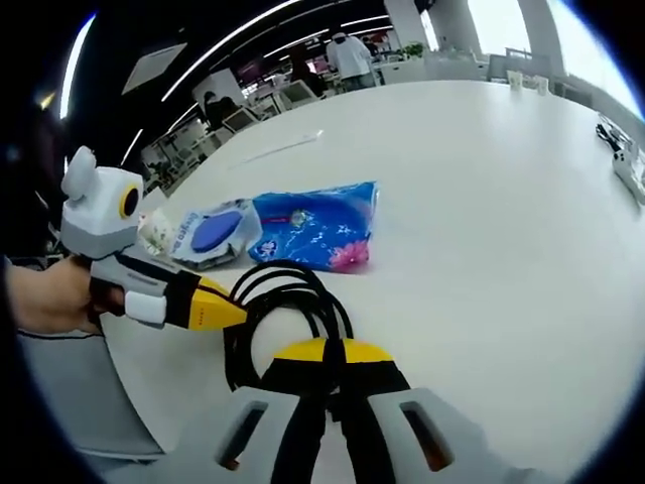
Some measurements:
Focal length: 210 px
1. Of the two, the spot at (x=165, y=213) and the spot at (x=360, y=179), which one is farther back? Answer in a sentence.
That's the spot at (x=165, y=213).
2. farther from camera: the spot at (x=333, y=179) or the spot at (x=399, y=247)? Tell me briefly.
The spot at (x=333, y=179).
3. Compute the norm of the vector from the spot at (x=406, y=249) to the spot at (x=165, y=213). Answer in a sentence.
The distance is about 29.7 inches.
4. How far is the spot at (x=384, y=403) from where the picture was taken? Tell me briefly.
Depth: 2.1 inches.
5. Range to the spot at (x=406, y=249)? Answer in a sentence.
Its depth is about 6.4 inches.
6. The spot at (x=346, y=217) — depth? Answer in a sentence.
Its depth is about 7.4 inches.
